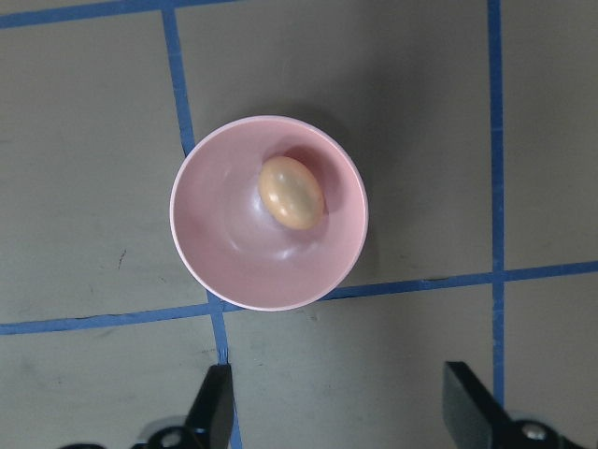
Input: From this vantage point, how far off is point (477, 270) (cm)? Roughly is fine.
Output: Approximately 36 centimetres.
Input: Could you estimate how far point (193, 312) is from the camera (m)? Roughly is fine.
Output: 0.37 metres.
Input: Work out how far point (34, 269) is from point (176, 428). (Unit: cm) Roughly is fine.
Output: roughly 31 centimetres
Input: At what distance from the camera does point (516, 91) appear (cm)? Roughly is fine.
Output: Roughly 33 centimetres.
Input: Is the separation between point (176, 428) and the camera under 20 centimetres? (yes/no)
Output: yes
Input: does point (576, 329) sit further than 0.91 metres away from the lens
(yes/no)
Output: no
